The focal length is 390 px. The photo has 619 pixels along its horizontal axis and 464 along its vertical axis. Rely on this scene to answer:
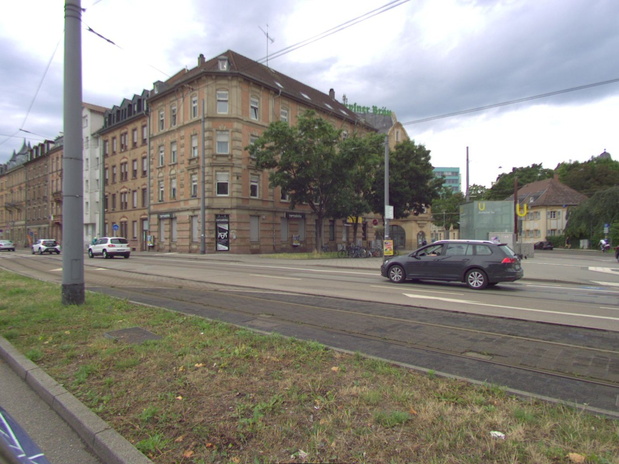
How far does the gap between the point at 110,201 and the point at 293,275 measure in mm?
38718

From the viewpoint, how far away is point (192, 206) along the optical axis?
34717mm

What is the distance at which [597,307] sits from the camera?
8.41m

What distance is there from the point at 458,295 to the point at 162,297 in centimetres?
788

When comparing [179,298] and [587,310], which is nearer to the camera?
[587,310]

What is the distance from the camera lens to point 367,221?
49.7 meters

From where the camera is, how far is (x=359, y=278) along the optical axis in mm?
15321

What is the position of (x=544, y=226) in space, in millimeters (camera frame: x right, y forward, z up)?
(41104, 67537, 958)

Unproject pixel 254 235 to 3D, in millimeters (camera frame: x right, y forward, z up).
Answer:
(-5063, 35383, -338)

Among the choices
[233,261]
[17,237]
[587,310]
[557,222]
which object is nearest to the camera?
[587,310]

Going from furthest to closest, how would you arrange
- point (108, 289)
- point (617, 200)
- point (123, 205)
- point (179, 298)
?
point (617, 200)
point (123, 205)
point (108, 289)
point (179, 298)

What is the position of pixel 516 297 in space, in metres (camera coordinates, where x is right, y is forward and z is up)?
(5.42, 10.09, -1.65)

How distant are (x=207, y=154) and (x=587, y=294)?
95.9 ft

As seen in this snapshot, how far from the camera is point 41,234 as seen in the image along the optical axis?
63669 mm

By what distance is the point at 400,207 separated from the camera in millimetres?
38228

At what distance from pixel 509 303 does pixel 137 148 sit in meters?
41.9

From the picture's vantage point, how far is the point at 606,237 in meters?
54.3

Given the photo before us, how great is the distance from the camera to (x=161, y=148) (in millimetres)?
39074

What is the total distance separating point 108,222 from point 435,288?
44.8m

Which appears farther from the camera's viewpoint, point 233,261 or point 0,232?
point 0,232

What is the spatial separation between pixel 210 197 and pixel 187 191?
335 centimetres

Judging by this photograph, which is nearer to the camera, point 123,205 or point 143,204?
point 143,204

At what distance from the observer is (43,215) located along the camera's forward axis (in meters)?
63.2
